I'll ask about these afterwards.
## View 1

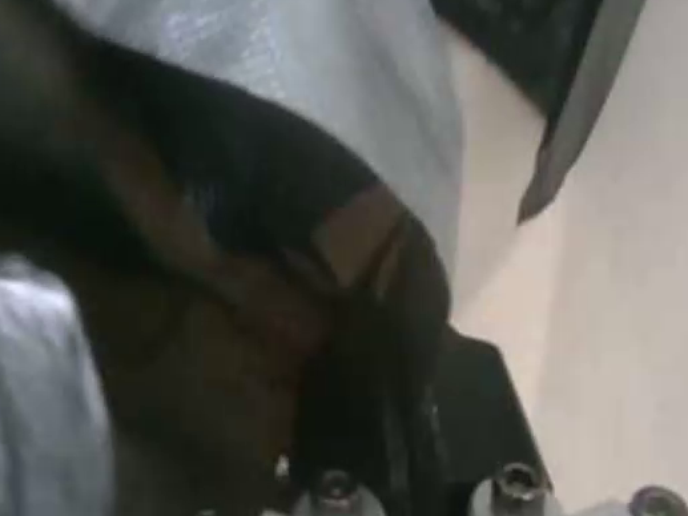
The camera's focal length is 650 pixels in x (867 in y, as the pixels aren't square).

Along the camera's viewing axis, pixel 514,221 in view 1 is 0.439 meters out.
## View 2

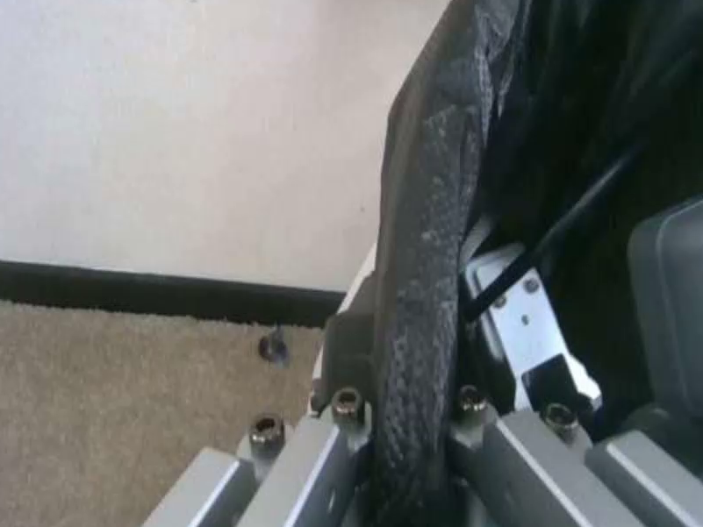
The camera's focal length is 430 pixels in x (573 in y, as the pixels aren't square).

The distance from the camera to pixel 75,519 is 0.435 meters.
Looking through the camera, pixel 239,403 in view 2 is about 0.546 meters away.
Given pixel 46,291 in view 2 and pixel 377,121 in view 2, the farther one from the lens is pixel 46,291 in view 2.
